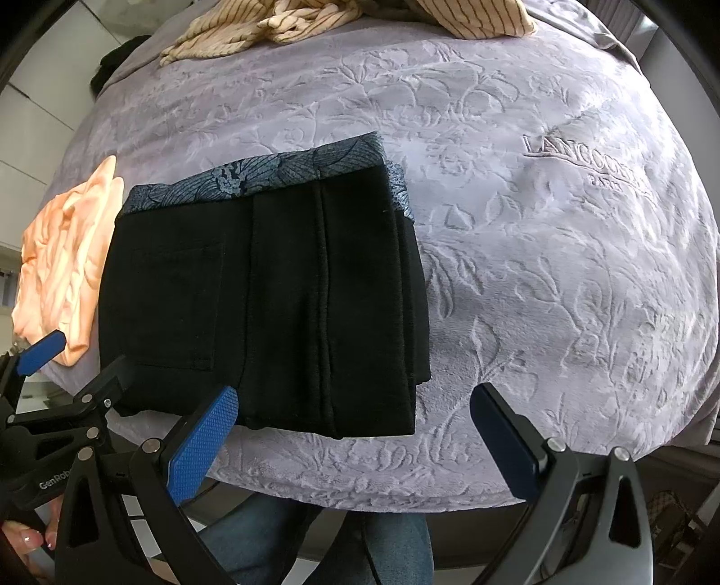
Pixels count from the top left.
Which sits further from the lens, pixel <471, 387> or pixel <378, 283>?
Pixel <471, 387>, it's more distant.
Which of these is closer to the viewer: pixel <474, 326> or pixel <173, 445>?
It looks like pixel <173, 445> is nearer.
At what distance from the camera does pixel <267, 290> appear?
169 mm or so.
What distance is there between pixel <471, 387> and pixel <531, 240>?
It's about 128 mm.
